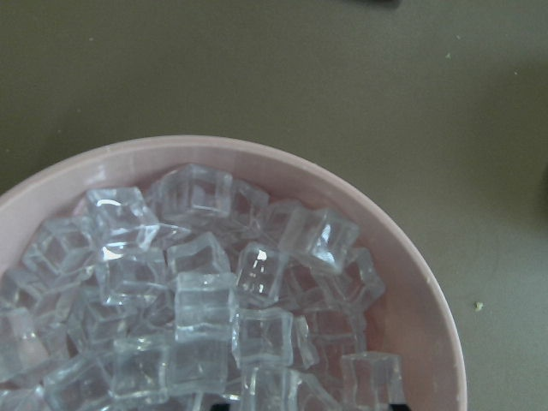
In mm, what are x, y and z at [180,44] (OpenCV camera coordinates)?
(-53, -90, 223)

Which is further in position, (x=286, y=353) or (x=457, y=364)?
(x=286, y=353)

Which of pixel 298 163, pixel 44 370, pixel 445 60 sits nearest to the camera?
pixel 298 163

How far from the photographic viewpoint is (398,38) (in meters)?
0.237

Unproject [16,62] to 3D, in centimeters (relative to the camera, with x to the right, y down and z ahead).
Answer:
(-14.0, -7.6, 21.3)

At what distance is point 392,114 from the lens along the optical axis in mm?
239

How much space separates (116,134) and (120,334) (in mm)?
110

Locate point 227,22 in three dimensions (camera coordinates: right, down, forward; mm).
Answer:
(-27, -103, 225)

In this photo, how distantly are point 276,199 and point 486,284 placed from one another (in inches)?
6.58

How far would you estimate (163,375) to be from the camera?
0.554ft

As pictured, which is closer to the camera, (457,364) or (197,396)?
(457,364)

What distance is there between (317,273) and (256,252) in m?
0.029

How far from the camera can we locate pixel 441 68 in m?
0.241

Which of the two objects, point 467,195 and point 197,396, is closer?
point 197,396

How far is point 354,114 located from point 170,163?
0.427 ft

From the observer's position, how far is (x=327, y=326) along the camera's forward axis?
0.184 meters

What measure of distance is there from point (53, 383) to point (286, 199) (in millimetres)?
125

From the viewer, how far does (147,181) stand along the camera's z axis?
0.513 ft

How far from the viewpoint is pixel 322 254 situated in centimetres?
16.0

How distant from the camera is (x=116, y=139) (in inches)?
8.70

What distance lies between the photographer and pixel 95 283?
16.8 cm

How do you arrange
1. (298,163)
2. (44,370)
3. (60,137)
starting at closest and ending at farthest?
(298,163) < (44,370) < (60,137)

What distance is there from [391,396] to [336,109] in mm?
154
